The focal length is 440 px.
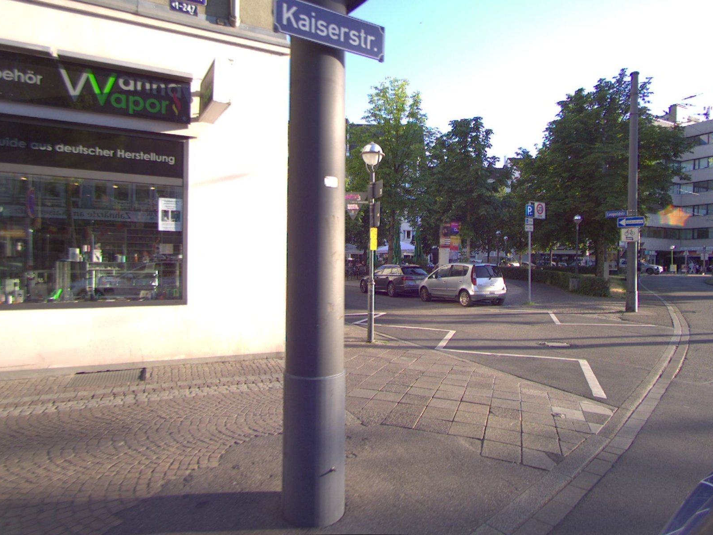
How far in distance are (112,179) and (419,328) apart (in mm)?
7061

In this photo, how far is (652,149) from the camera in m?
21.8

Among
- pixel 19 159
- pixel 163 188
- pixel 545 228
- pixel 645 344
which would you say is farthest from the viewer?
pixel 545 228

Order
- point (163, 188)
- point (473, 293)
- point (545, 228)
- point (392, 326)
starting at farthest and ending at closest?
1. point (545, 228)
2. point (473, 293)
3. point (392, 326)
4. point (163, 188)

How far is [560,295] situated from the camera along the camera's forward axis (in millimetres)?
18658

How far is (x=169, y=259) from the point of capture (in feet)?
20.3

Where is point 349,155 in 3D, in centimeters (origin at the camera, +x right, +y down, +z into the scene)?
(-4, -66, 268)

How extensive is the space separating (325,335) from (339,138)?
6742mm

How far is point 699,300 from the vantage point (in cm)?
1729

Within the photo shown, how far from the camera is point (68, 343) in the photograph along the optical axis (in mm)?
5512

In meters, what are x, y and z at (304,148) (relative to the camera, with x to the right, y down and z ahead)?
(-0.30, -0.67, 2.57)

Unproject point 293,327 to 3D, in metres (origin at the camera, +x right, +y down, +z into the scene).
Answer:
(-1.39, 1.29, 9.88)

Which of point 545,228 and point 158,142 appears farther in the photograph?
point 545,228

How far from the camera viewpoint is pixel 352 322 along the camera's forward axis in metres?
11.2

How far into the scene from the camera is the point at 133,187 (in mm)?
6479

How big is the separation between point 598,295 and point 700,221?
76.0m

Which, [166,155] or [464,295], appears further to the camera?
[464,295]

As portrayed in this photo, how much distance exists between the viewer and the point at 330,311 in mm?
13792

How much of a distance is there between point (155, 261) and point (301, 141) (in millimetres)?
4408

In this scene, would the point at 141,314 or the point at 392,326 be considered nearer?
the point at 141,314

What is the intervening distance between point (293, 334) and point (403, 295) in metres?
12.2

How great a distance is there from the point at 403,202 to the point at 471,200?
564 centimetres

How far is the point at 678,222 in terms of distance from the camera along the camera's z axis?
77.4 m
